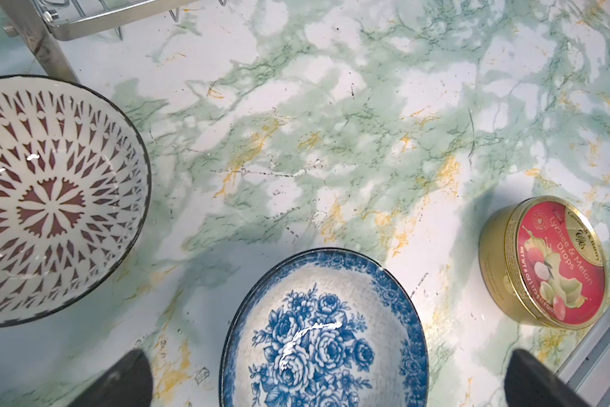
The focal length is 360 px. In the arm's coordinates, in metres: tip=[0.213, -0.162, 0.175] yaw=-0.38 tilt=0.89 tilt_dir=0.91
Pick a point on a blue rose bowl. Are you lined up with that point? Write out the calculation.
Blue rose bowl: pixel (323, 359)
Spot straight below the gripper: (247, 340)
Gap right in the image ≈ 0.056 m
Gap up in the image ≈ -0.013 m
Image right, in the arm's axes = (cos(yaw), sin(yaw)) = (cos(-0.38), sin(-0.38)) = (0.929, -0.371)
Image up, in the arm's axes = (-sin(yaw), cos(yaw)) = (0.371, 0.929)
Move = gap right × image right + gap up × image up = 0.056 × (0.929, -0.371) + (-0.013) × (0.371, 0.929) = (0.047, -0.033) m
New position = tip + move = (0.213, -0.162) + (0.047, -0.033) = (0.260, -0.195) m
Length of the move = √(0.047² + (-0.033)²) = 0.057 m
Lined up (within 0.02 m)? 0.057 ≥ 0.02, so no
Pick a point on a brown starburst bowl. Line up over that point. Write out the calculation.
Brown starburst bowl: pixel (6, 185)
Spot straight below the gripper: (247, 340)
Gap right in the image ≈ -0.141 m
Gap up in the image ≈ 0.077 m
Image right, in the arm's axes = (cos(yaw), sin(yaw)) = (cos(-0.38), sin(-0.38)) = (0.929, -0.371)
Image up, in the arm's axes = (-sin(yaw), cos(yaw)) = (0.371, 0.929)
Move = gap right × image right + gap up × image up = -0.141 × (0.929, -0.371) + 0.077 × (0.371, 0.929) = (-0.102, 0.124) m
New position = tip + move = (0.213, -0.162) + (-0.102, 0.124) = (0.111, -0.038) m
Length of the move = √((-0.102)² + 0.124²) = 0.161 m
Lined up before the move (within 0.02 m)? 0.161 ≥ 0.02, so no
